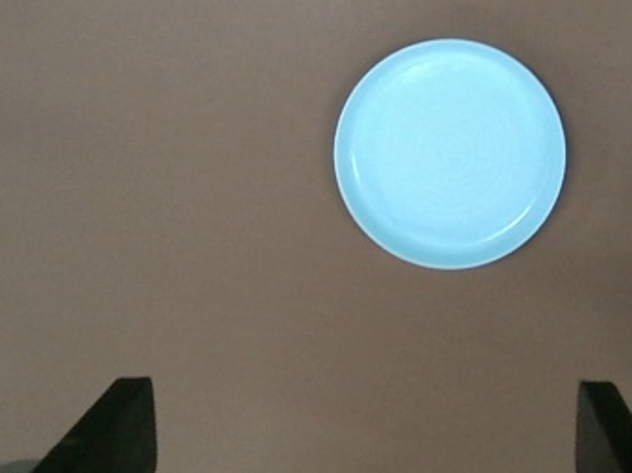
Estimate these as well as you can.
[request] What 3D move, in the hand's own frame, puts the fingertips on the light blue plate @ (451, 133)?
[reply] 1.7 in right, 1.5 in up, 16.9 in forward
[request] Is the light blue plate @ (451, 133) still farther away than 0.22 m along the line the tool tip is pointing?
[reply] yes
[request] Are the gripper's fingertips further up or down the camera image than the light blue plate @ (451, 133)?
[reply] down
